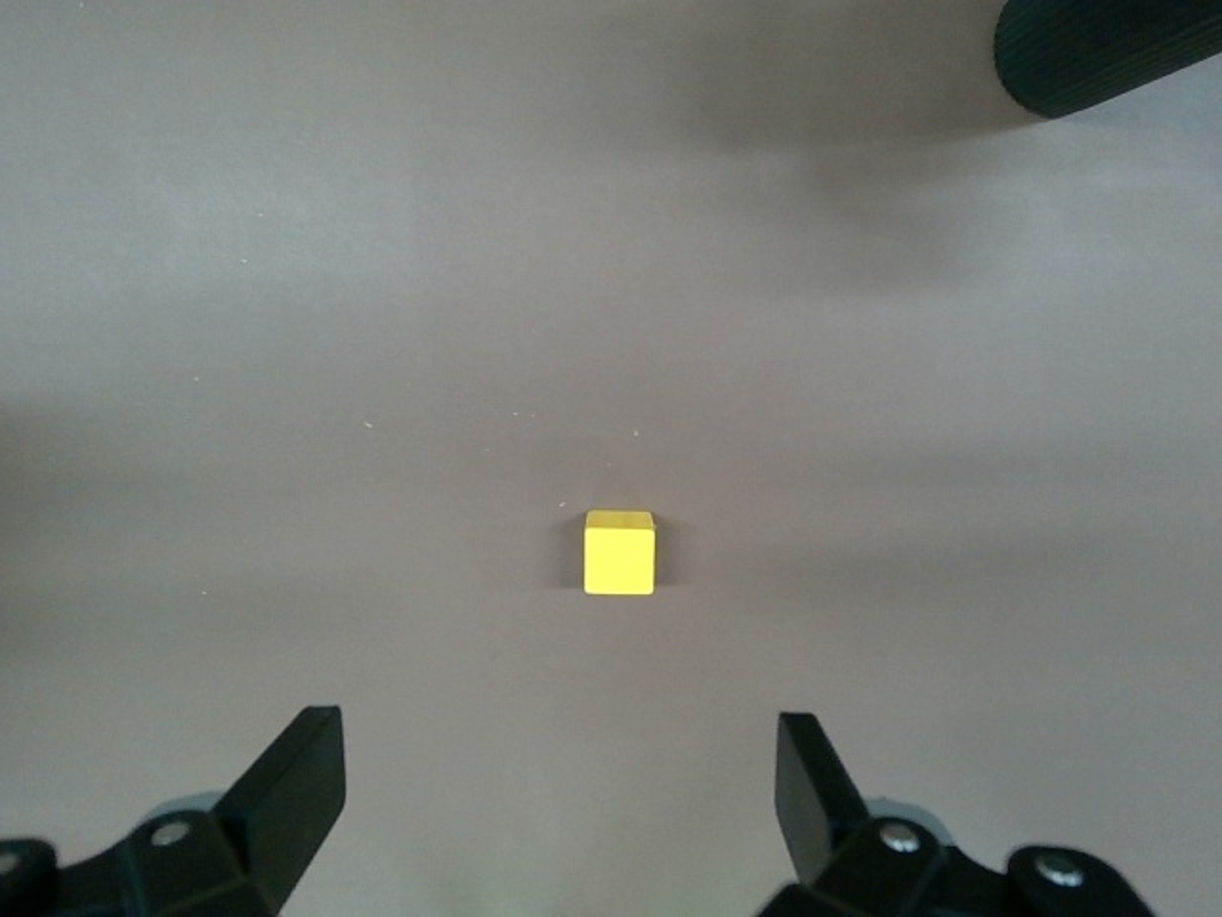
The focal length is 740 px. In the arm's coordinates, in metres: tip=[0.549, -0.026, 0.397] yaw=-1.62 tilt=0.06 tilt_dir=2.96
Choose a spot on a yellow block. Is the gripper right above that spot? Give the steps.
Yellow block: at (621, 539)
Going straight down, the gripper lands at: (600, 446)
Gap right in the image ~ 0.015 m
Gap up in the image ~ -0.059 m
Image right, in the arm's axes = (cos(yaw), sin(yaw)) = (cos(-1.62), sin(-1.62)) = (-0.049, -0.999)
Image up, in the arm's axes = (-sin(yaw), cos(yaw)) = (0.999, -0.049)
Move = gap right * image right + gap up * image up = 0.015 * (-0.049, -0.999) + (-0.059) * (0.999, -0.049) = (-0.060, -0.012) m
New position = tip + move = (0.549, -0.026) + (-0.060, -0.012) = (0.489, -0.038) m
Distance to move = sqrt((-0.060)**2 + (-0.012)**2) = 0.061 m
Lined up (within 0.02 m)? 0.061 >= 0.02, so no
